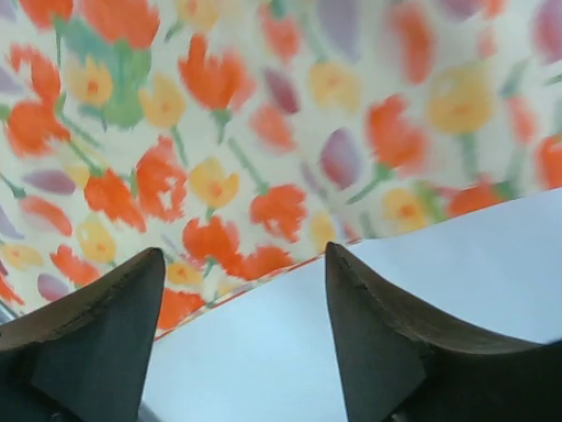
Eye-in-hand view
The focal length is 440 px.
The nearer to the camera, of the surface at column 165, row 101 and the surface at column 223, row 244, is the surface at column 165, row 101.
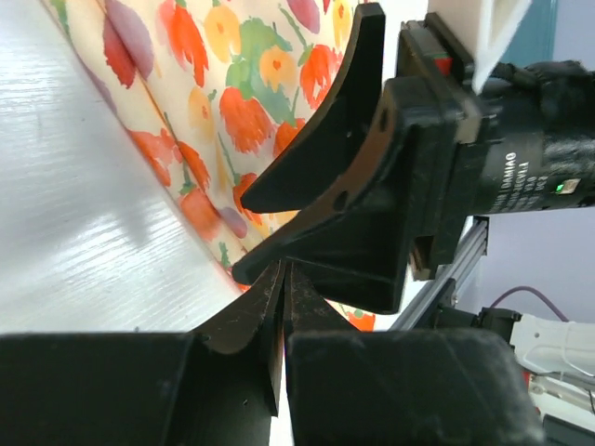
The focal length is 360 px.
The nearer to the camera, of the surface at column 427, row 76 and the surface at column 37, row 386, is the surface at column 37, row 386.
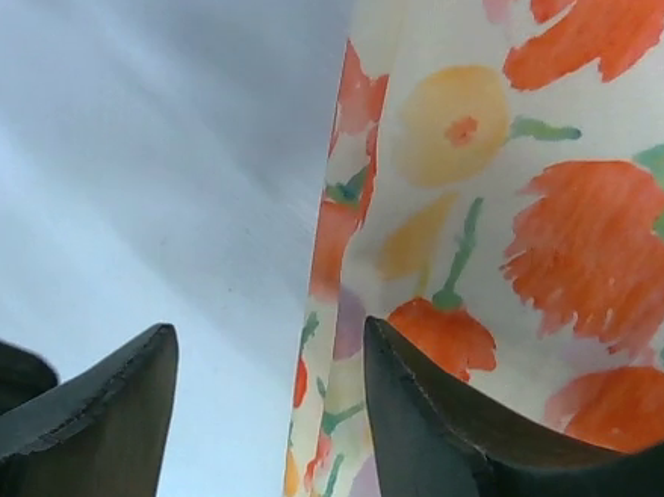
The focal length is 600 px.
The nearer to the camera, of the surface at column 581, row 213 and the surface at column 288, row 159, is the surface at column 581, row 213.
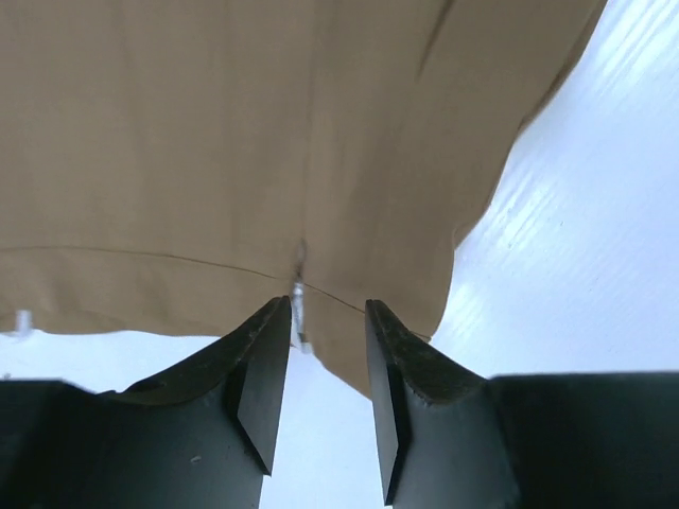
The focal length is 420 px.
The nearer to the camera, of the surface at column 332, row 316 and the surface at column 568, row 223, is the surface at column 568, row 223.
